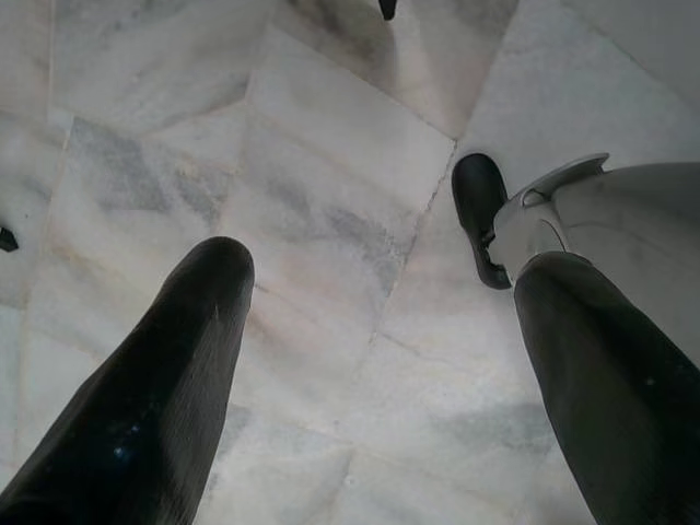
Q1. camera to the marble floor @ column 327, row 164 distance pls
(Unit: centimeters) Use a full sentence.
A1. From the lens, the marble floor @ column 327, row 164 is about 55.9 cm away.

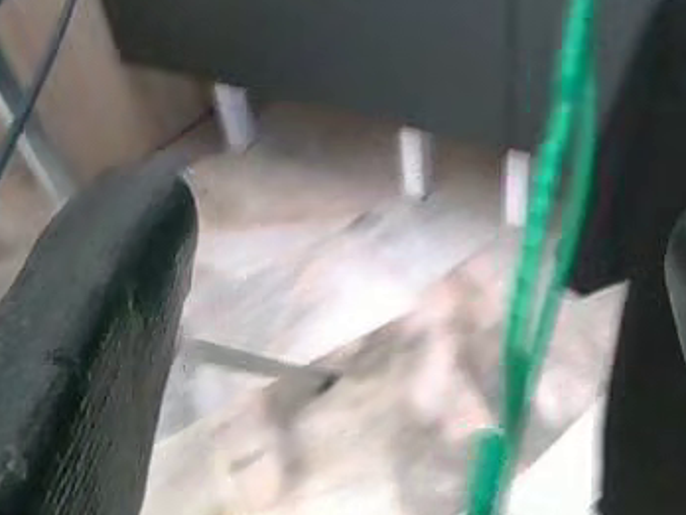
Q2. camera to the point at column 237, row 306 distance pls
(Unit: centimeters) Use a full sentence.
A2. From the lens, the point at column 237, row 306 is about 106.7 cm away.

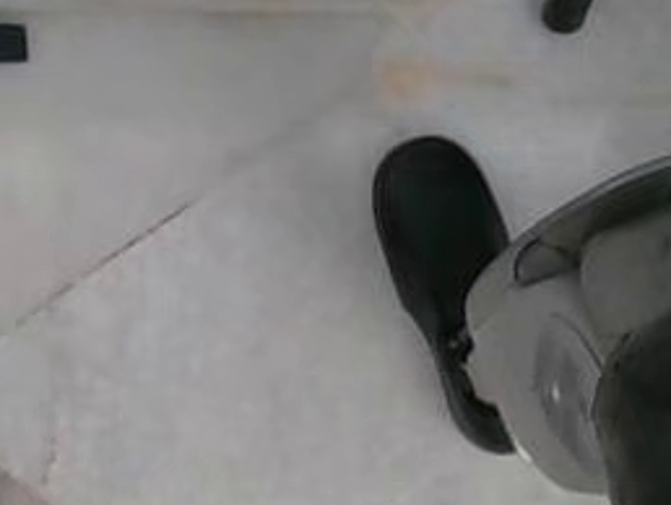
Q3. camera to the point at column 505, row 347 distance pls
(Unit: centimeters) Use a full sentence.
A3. From the lens, the point at column 505, row 347 is about 40.2 cm away.

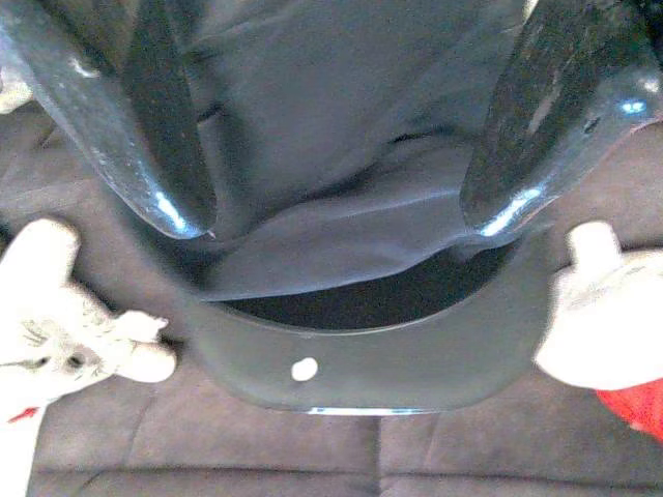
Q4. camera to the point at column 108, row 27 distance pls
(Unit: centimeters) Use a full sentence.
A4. From the lens, the point at column 108, row 27 is about 5.7 cm away.

